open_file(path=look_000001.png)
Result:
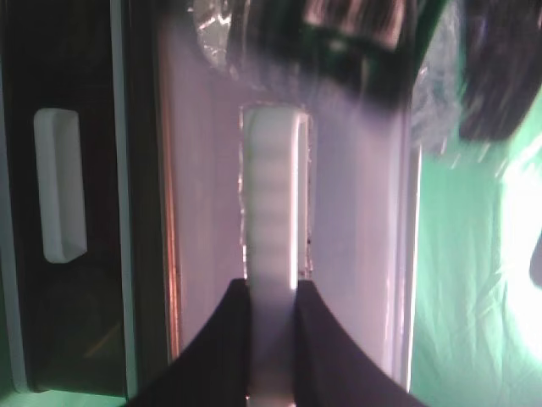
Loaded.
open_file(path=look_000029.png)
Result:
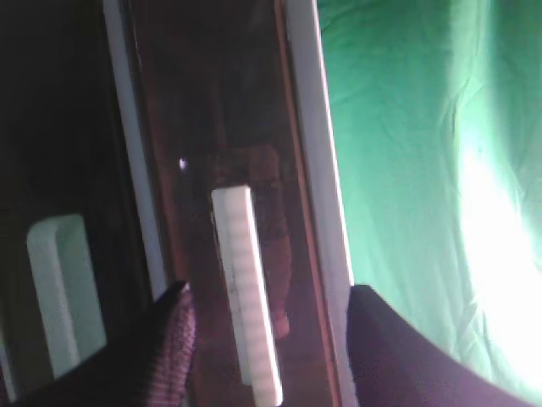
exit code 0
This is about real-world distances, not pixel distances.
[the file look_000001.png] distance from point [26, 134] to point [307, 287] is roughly 26.9 centimetres
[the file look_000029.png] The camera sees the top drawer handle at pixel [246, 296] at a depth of 19.2 centimetres.
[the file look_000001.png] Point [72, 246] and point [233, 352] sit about 24.7 centimetres from each other.
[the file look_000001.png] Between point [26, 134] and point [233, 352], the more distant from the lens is point [26, 134].
